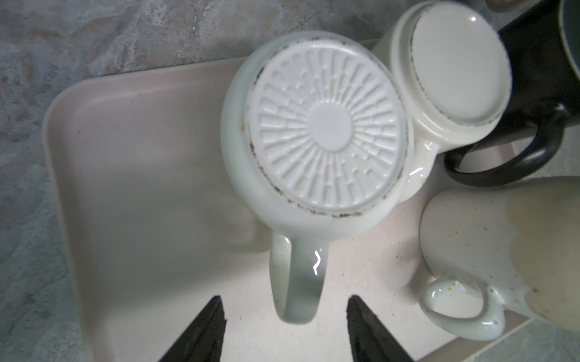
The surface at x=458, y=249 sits 6.3 inches from the camera.
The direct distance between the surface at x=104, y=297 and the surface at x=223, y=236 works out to 3.2 inches.
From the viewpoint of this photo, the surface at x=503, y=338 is 8.1 inches away.
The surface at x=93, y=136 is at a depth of 5.7 inches.
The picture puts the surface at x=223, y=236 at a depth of 6.1 inches.
